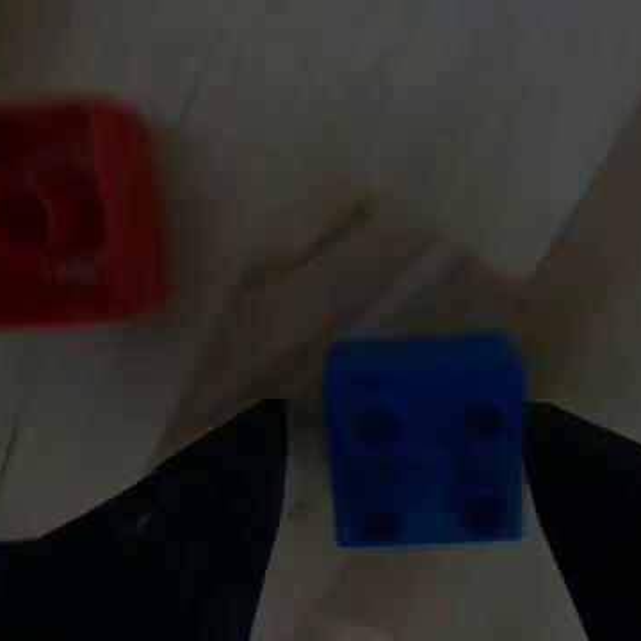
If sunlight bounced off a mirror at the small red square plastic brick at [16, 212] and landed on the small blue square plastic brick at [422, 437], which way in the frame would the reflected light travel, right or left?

right

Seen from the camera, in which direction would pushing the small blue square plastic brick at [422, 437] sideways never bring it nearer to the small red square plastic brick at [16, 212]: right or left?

right

